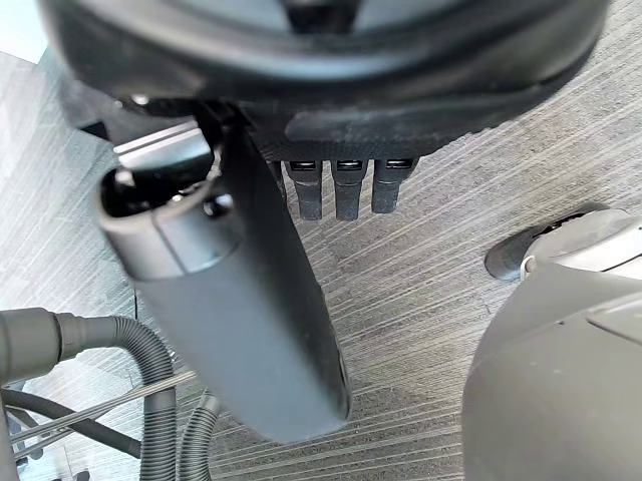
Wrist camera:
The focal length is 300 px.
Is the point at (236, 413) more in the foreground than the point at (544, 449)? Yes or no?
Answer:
yes
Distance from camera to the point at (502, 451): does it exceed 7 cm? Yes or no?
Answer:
yes
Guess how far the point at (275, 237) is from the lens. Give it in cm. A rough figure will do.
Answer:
6
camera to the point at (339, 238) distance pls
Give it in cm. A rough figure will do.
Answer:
74
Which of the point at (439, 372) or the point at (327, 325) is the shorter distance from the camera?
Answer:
point at (327, 325)
